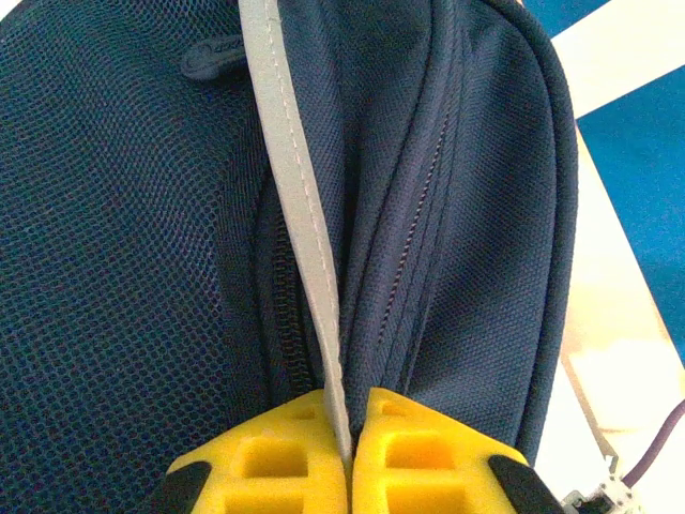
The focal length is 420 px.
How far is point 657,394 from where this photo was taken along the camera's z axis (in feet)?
1.930

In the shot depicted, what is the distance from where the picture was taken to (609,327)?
0.603 m

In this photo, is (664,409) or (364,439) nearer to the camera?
(364,439)

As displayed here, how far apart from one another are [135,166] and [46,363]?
54 mm

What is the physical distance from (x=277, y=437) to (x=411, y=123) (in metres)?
0.066

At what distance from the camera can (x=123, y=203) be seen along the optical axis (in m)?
0.113

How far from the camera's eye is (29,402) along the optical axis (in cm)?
9.5

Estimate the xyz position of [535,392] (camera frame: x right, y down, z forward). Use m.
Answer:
(0.046, 0.032, 0.099)

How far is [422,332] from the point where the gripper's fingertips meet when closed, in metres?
0.024

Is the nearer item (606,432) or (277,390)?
(277,390)

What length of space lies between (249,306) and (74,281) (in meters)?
0.047

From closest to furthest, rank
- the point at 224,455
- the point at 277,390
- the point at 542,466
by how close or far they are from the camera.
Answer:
the point at 224,455
the point at 277,390
the point at 542,466

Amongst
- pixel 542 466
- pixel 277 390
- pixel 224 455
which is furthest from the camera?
pixel 542 466

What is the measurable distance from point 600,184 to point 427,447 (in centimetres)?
60.9

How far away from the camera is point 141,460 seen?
9.3 cm

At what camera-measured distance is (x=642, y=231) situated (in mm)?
549

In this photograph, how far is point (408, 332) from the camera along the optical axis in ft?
0.301

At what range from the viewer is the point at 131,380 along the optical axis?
9.8 centimetres

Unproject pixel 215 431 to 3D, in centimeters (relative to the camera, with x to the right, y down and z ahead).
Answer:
(-2.9, 3.9, 9.5)

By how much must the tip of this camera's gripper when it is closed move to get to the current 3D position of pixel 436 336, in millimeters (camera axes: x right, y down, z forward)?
(20, -16, 4)

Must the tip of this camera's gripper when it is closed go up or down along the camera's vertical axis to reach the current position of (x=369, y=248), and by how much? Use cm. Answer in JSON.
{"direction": "up", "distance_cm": 3.6}

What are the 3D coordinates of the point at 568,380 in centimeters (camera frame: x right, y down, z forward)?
(35.7, 19.6, 66.0)

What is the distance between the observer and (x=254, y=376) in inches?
3.73

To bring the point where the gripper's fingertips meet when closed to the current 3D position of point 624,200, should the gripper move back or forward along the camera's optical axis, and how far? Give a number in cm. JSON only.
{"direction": "forward", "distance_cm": 45.9}

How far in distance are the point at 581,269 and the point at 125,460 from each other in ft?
2.124

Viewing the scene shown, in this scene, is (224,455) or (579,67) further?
(579,67)

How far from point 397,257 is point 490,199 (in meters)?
0.039
